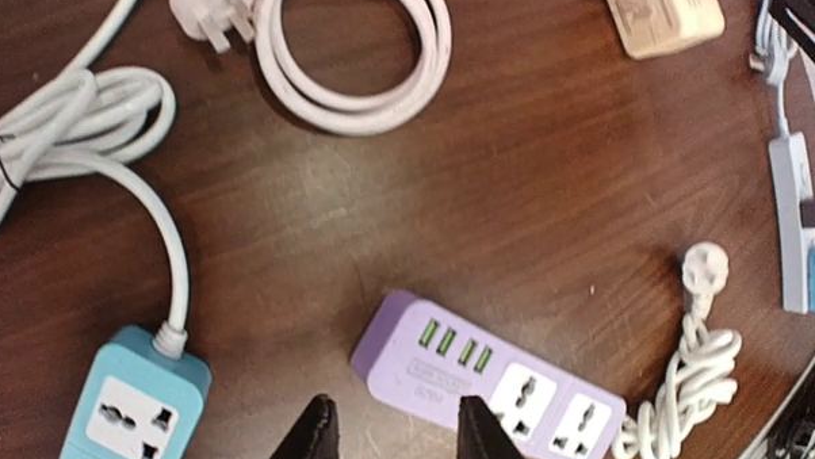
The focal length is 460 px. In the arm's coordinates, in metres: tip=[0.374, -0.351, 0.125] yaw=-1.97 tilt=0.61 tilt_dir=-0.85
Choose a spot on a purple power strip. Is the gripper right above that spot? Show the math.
Purple power strip: pixel (419, 356)
Where the gripper would land: (322, 321)
Error right in the image ≈ 0.037 m
Error up in the image ≈ -0.011 m
Image right, in the arm's axes = (cos(yaw), sin(yaw)) = (cos(-1.97), sin(-1.97)) = (-0.389, -0.921)
Image up, in the arm's axes = (-sin(yaw), cos(yaw)) = (0.921, -0.389)
Move = error right * image right + error up * image up = 0.037 * (-0.389, -0.921) + (-0.011) * (0.921, -0.389) = (-0.025, -0.030) m
Goal = tip + move = (0.374, -0.351) + (-0.025, -0.030) = (0.349, -0.381) m
Distance to move = sqrt((-0.025)^2 + (-0.030)^2) = 0.039 m
Lined up (within 0.02 m)? 0.039 >= 0.02, so no
